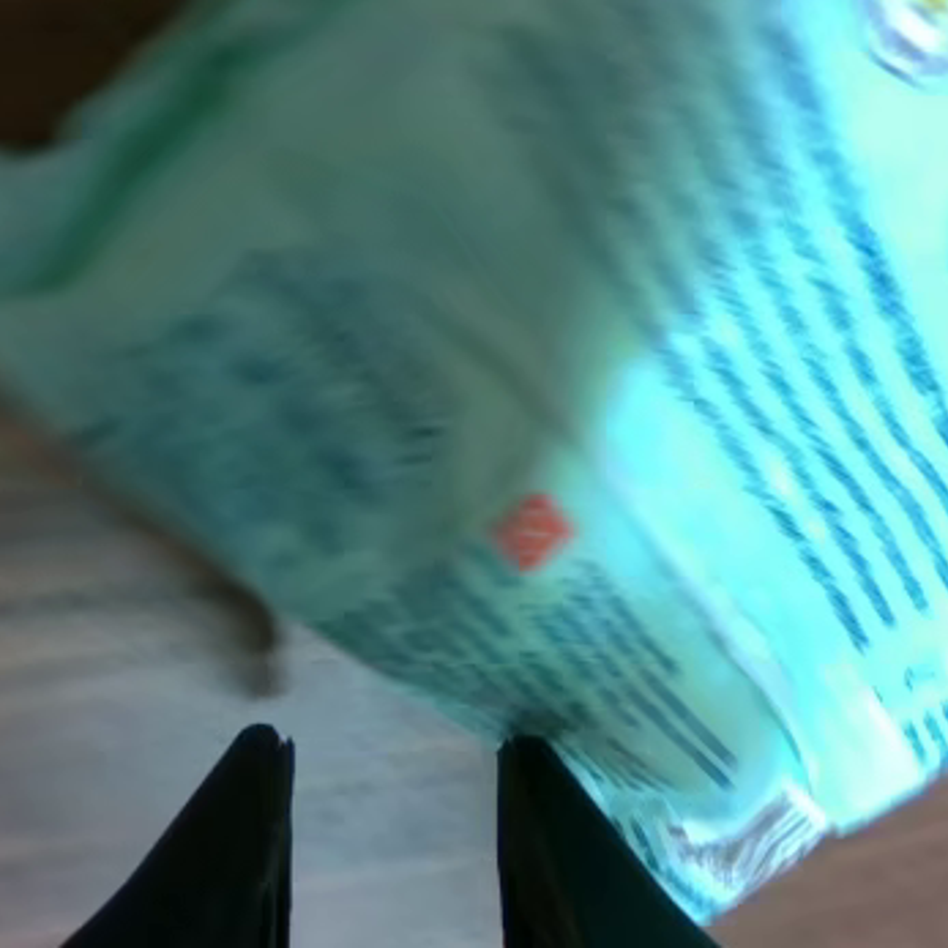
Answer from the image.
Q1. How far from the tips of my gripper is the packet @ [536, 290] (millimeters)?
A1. 53

